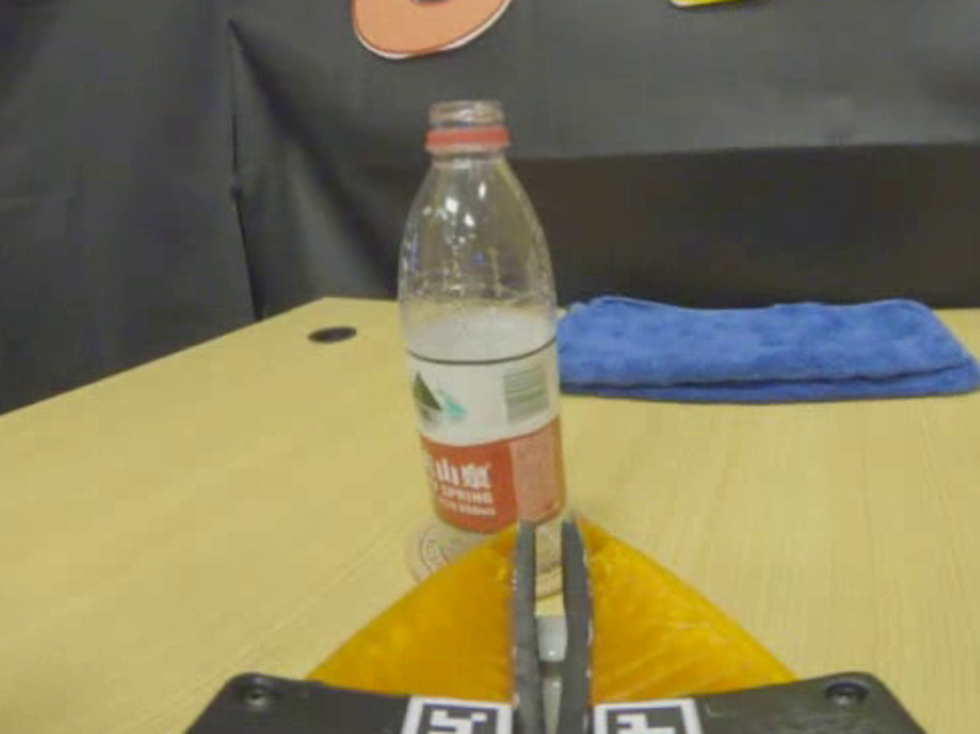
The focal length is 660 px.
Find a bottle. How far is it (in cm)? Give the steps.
Pixel: (473, 254)
Endpoints: (404, 328), (556, 311)
Size in the image = √((556 − 404)² + (328 − 311)²) = 153 px
Real size ≈ 5.9 cm
Depth = focal length × real size ÷ size in the image = 660 × 5.9 ÷ 153 = 25.5 cm
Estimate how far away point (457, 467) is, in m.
0.26
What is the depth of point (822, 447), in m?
0.36
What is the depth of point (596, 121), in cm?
66.0
